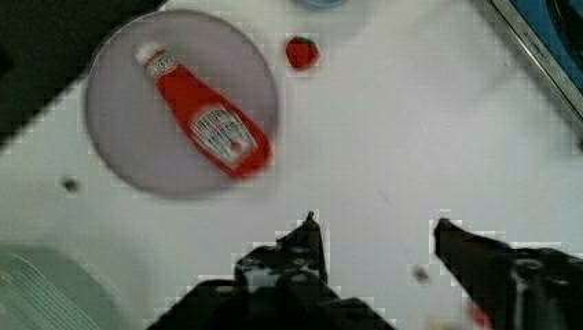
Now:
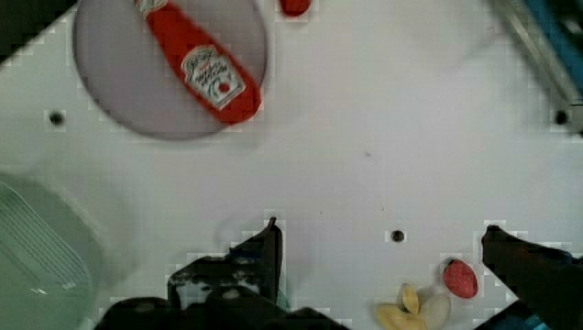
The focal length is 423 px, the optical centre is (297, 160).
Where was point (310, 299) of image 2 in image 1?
hidden
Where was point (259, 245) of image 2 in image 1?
on the gripper
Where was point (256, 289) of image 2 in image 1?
on the gripper
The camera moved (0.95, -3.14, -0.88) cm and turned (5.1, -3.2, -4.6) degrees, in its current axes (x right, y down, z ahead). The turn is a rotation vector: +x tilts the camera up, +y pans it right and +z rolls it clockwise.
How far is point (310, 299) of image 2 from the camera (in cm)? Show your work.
In image 1: hidden, so can't triangulate
Depth by eye ≈ 53.6 cm
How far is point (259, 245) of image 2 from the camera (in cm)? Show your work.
In image 1: it moves with the camera, so can't triangulate
Depth by eye ≈ 13.6 cm
